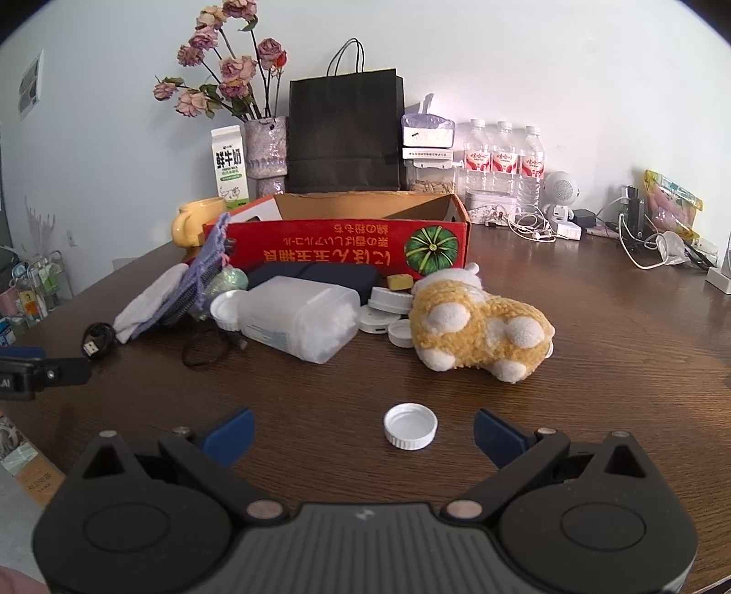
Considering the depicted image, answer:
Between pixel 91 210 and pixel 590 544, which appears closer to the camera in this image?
pixel 590 544

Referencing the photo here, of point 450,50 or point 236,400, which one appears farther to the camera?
point 450,50

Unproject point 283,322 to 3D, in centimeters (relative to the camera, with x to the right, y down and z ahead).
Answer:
(-6.0, -0.5, 24.0)

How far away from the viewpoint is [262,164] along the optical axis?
696 mm

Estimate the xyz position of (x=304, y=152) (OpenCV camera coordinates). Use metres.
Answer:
(-0.140, -0.397, 0.682)

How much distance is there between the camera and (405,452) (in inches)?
7.11

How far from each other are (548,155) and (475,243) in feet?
1.253

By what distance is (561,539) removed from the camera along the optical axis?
0.042m

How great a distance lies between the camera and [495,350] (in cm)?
21.2

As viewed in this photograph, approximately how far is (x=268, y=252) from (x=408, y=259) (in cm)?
16.7

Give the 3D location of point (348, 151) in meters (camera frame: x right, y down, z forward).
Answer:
(-0.039, -0.381, 0.660)

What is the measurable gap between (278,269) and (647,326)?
16.30 inches

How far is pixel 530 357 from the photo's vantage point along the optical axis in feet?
0.669

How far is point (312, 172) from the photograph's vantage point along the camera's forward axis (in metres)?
0.699

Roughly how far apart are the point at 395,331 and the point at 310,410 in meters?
0.101

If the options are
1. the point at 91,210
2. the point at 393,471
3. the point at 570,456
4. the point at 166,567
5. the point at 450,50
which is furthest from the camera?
the point at 91,210

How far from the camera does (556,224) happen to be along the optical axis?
575 mm

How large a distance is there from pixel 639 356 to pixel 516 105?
2.131 ft

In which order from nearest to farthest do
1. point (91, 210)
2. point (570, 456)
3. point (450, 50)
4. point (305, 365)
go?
1. point (570, 456)
2. point (305, 365)
3. point (450, 50)
4. point (91, 210)

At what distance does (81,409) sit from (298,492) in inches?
8.00

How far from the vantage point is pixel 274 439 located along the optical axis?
19.0cm

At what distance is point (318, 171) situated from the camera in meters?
0.695

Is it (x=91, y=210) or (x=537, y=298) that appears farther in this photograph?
(x=91, y=210)
